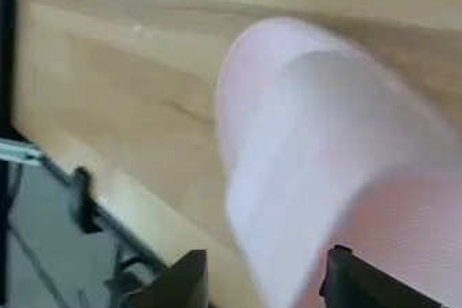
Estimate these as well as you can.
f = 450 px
Q1. Before approaching the inner pink slide, how far must I move horizontally and vertically to be lined up? Answer in mm. Answer in a sentence.
A1. To point right at the inner pink slide, I need to shift 34 mm to the right and 9 mm up.

Q2. How much farther forward along the tool axis is the inner pink slide than the fingertips? Answer in mm. Answer in a sentence.
A2. In the pointing direction, the distance still to close between the jaws and the inner pink slide is 45 mm.

